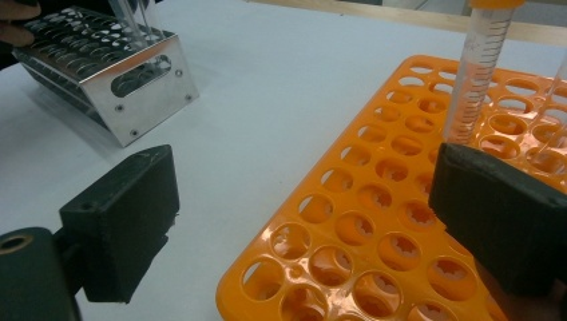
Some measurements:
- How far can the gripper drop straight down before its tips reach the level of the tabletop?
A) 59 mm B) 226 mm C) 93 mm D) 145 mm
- C
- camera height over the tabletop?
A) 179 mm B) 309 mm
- A
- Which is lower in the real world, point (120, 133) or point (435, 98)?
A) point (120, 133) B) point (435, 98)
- A
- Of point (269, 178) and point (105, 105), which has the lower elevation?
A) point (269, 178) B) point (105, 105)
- A
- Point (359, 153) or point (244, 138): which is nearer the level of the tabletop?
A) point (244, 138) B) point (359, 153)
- A
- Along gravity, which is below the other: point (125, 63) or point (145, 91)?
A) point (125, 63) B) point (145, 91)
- B
